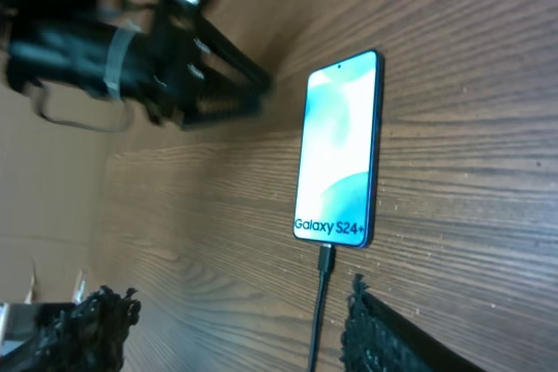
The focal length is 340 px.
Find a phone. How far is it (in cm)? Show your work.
Location: (334, 208)
Edge pixels: (332, 243), (347, 58)
Span in pixels = sqrt((347 - 332)^2 + (243 - 58)^2) = 186 px
True span: about 15.9 cm
Depth = focal length * true span / span in pixels = 340 * 15.9 / 186 = 29.1 cm
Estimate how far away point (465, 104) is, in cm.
21.5
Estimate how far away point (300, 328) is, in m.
0.288
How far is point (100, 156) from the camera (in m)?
0.864
